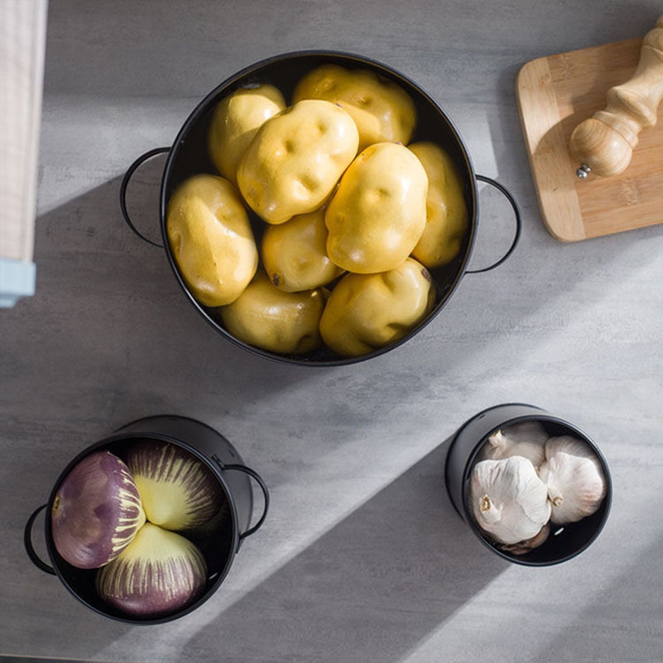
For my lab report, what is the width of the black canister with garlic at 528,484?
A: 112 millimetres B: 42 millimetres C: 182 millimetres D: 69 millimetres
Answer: A: 112 millimetres
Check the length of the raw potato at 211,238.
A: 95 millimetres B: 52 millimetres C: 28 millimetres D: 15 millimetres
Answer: A: 95 millimetres
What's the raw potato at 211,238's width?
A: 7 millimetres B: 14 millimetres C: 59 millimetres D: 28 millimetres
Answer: C: 59 millimetres
